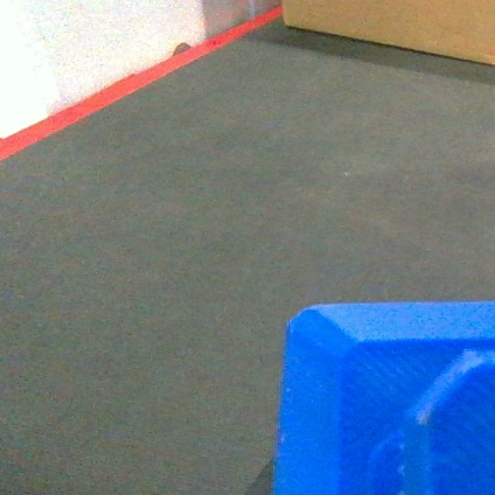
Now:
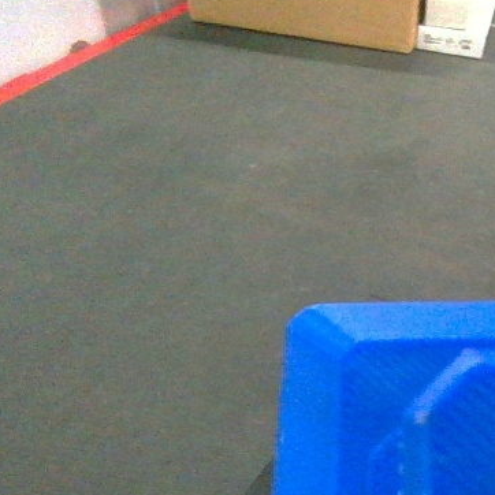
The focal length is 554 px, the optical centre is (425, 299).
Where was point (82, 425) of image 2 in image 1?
[187, 431]
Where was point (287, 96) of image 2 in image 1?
[378, 104]
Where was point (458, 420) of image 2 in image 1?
on the gripper
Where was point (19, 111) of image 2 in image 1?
[128, 110]
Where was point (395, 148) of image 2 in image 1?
[487, 163]
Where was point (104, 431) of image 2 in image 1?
[208, 439]
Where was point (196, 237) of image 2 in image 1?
[293, 244]
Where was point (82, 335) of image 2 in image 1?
[187, 338]
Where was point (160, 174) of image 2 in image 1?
[258, 178]
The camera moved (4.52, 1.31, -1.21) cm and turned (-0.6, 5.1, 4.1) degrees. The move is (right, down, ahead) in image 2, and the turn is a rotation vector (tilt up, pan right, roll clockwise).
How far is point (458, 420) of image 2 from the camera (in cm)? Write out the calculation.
Same point in image 1: it moves with the camera, so can't triangulate
Estimated depth ≈ 6.1 cm
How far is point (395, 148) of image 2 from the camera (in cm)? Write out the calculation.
Same point in image 1: (487, 163)
Lens distortion: small
Corrected for the turn = (487, 163) rotated by (0.6, -5.1, -4.1) degrees = (428, 155)
Disparity in x = 428 − 395 = 33 px
Pixels from centre = 428 − 425 = 3 px
Depth = (focal length × move right − pixels from centre × move ahead) ÷ disparity = (554 × 4.52 − 3 × (-1.21)) ÷ 33 = (2504.08 − (-3.63)) ÷ 33 = 2507.71 ÷ 33 = 76.0 cm
